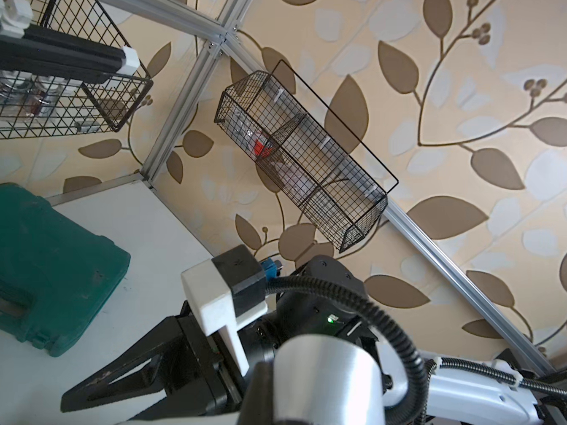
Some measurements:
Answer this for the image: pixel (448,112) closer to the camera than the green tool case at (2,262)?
no

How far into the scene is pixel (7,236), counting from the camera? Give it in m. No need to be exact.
Around 0.42 meters.

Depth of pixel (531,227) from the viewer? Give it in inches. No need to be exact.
23 inches from the camera.

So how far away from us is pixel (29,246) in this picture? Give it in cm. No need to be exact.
Around 43 centimeters.

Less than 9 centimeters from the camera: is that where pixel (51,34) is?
no

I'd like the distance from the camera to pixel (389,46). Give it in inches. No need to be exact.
Close to 22 inches.

